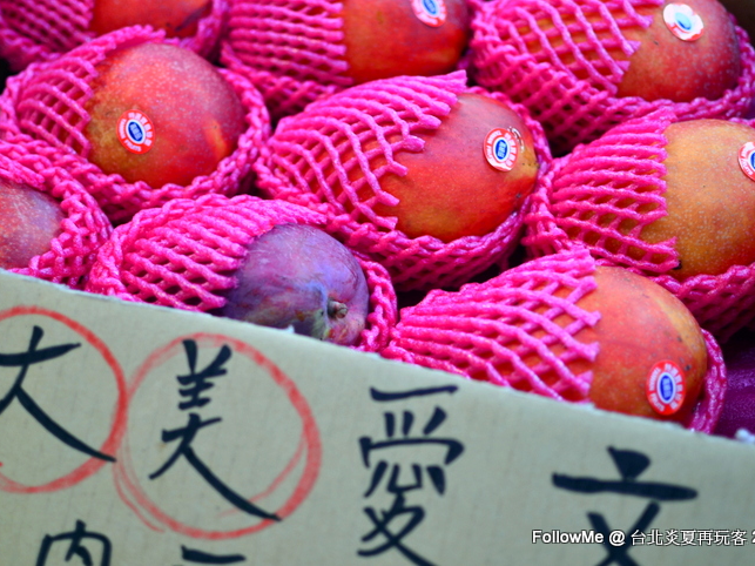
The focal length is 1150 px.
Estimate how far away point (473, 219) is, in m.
0.550
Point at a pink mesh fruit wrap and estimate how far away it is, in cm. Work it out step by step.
Position in the image: (526, 334)
Edge pixels: (399, 312), (723, 369)
Apparent size = √((723 − 399)² + (369 − 312)²) = 329 px
True size ≈ 14.0 cm
Depth = focal length × true size / apparent size = 1150 × 14.0 / 329 = 48.9 cm
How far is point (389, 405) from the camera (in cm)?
41.2
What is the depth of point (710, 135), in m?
0.544
